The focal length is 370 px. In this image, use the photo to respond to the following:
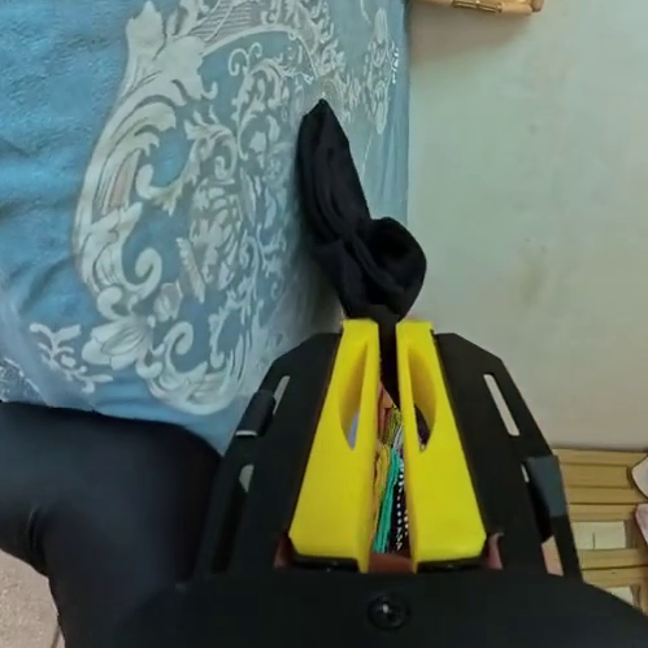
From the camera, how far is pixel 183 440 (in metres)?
0.236

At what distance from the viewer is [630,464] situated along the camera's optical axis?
5.402 feet

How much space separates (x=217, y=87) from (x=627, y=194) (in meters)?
1.252

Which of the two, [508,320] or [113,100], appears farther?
[508,320]

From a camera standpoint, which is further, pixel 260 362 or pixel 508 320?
pixel 508 320

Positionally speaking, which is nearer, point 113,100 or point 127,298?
point 113,100

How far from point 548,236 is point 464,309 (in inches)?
17.74

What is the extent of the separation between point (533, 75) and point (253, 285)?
39.53 inches

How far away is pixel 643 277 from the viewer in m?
1.019

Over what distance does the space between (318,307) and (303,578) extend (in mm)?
388

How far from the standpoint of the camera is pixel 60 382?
183mm

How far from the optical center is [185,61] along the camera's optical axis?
170 mm

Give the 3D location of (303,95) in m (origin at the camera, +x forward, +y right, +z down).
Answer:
(0.331, -0.028, -0.230)

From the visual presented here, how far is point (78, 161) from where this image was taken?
128 mm

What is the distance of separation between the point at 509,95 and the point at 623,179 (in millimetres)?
462

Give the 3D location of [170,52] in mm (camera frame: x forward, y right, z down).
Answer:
(158, -88, -144)

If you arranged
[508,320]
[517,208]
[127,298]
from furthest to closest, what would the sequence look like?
[508,320] → [517,208] → [127,298]

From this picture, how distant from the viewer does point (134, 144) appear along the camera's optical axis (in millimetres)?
153

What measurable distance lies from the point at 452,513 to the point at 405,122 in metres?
1.062

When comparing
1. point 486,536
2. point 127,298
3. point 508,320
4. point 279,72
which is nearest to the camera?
point 486,536

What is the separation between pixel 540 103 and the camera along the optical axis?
2.624 ft

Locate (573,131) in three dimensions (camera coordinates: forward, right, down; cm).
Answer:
(81.6, 70.2, -57.9)

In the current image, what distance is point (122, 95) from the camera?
137 millimetres
